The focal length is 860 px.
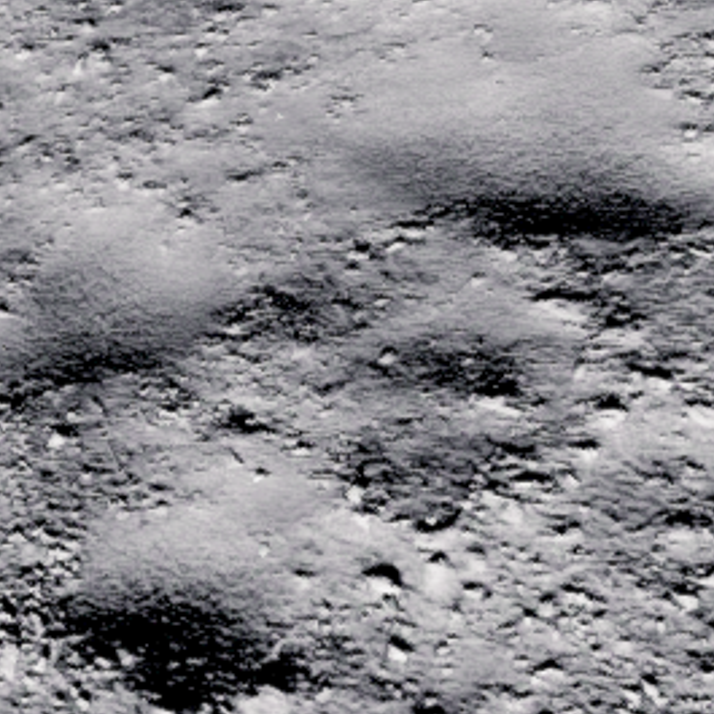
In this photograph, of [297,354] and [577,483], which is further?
[297,354]

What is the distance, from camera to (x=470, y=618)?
89.3 inches

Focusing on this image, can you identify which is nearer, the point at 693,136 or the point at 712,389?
the point at 712,389

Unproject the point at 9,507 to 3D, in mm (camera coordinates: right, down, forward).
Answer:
(-1124, 490, 2603)

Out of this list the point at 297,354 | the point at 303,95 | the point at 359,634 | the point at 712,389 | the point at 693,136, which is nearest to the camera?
the point at 359,634

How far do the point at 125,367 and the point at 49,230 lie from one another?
2.94ft

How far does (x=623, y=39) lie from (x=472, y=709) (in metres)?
2.70

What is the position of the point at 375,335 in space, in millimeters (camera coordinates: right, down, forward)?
(41, -58, 2920)

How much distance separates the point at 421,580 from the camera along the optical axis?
234cm

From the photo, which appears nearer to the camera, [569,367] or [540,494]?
[540,494]

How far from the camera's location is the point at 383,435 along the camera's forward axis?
2660 mm

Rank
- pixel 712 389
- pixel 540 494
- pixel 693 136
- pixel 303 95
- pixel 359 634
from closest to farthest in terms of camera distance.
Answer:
pixel 359 634 → pixel 540 494 → pixel 712 389 → pixel 693 136 → pixel 303 95

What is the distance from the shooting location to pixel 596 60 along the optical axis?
143 inches

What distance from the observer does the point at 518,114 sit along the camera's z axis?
11.5 feet

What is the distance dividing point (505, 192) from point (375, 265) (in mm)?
543

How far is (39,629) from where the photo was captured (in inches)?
91.5

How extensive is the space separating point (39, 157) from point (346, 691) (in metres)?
2.78

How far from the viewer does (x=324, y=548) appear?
243cm

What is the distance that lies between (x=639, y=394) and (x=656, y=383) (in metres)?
0.06

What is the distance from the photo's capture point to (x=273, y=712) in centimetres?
214

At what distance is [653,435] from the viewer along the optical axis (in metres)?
2.58

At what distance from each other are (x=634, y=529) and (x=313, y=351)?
111 centimetres

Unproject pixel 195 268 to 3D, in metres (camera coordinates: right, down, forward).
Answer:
(-0.62, -0.32, 3.22)
